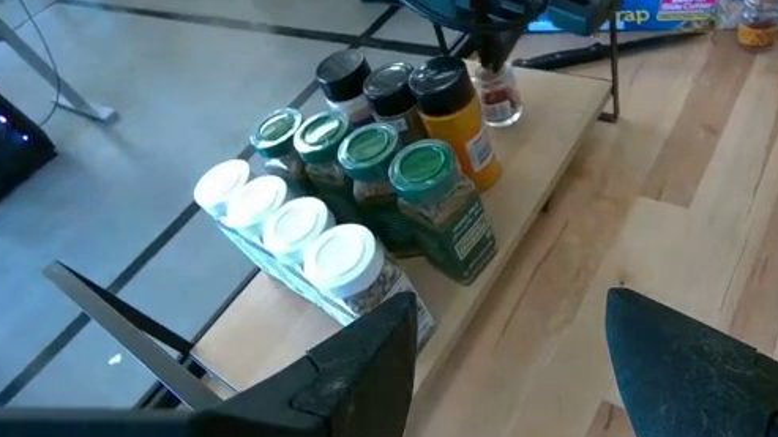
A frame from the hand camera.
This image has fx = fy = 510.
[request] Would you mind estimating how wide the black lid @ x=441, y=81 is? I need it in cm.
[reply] roughly 4.1cm
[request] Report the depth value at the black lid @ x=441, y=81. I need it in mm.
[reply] roughly 367mm
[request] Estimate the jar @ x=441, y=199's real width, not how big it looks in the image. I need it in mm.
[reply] roughly 48mm
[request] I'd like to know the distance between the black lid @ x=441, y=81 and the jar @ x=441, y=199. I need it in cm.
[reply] roughly 9.9cm
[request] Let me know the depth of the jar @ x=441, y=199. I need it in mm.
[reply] roughly 322mm
